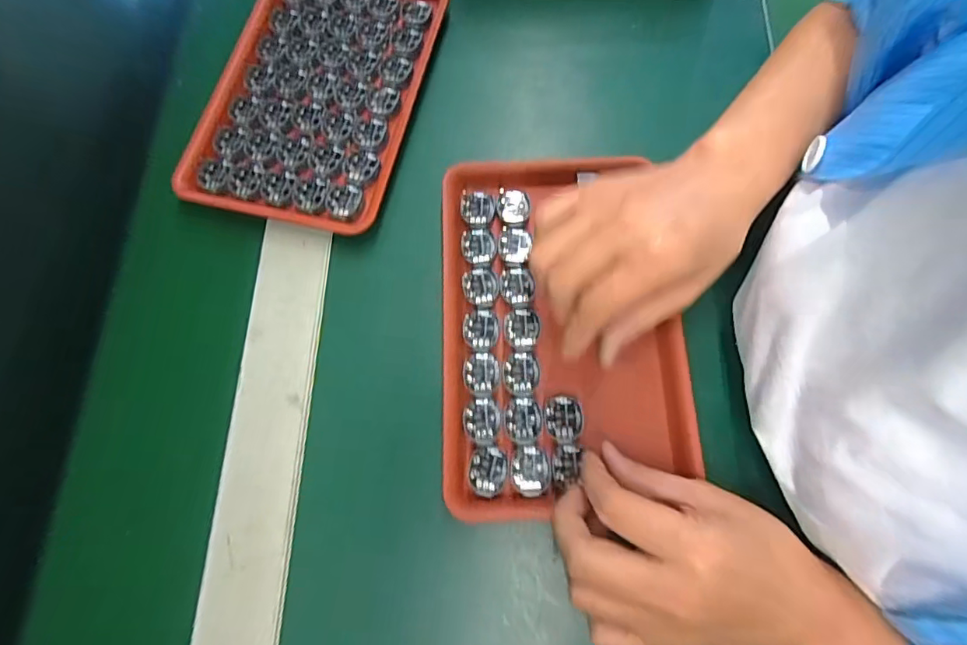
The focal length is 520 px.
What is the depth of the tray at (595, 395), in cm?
35.2
